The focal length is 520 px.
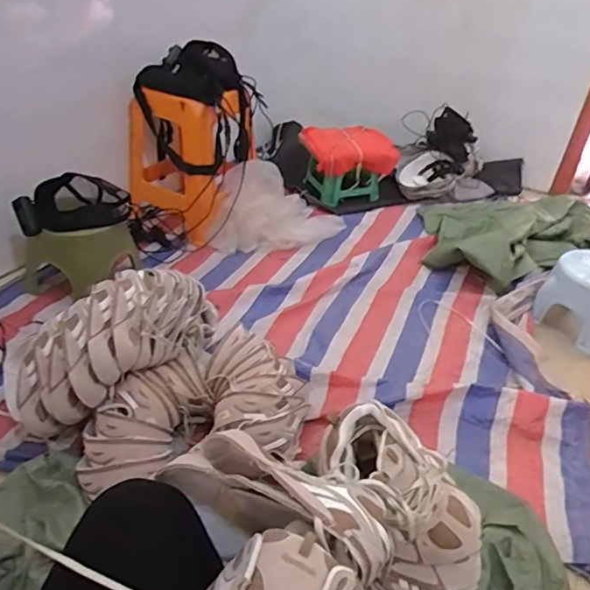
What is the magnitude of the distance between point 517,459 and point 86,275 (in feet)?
4.913

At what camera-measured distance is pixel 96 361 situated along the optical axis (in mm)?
1030

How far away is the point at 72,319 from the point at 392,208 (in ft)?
5.223

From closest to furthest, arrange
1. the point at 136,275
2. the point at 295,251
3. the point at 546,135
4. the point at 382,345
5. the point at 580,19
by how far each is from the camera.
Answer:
the point at 136,275, the point at 382,345, the point at 295,251, the point at 580,19, the point at 546,135

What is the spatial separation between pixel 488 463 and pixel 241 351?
632mm

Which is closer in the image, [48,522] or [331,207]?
[48,522]

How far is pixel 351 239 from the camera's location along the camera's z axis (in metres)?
2.234

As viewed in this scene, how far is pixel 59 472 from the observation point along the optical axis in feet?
3.483

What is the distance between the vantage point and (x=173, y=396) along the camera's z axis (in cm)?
114.3

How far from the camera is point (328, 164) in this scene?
87.52 inches

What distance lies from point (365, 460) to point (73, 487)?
59.6cm

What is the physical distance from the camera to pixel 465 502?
29.46 inches

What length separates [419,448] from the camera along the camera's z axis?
0.711 m

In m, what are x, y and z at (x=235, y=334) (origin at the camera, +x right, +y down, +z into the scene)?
(-0.142, 0.094, 1.220)

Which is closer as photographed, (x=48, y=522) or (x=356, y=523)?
(x=356, y=523)

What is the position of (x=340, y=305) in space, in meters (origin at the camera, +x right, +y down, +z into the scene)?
(0.148, 0.033, 1.703)

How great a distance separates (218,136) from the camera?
185.0 cm

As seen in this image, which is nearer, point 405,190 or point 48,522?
point 48,522

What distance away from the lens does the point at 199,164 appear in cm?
205.8

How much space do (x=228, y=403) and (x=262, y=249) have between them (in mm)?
977

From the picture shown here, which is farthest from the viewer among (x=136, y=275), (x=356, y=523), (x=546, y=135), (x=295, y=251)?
(x=546, y=135)

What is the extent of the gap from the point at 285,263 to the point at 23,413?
1067mm

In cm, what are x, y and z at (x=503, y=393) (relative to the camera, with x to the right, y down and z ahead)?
(52.7, 24.9, 129.9)
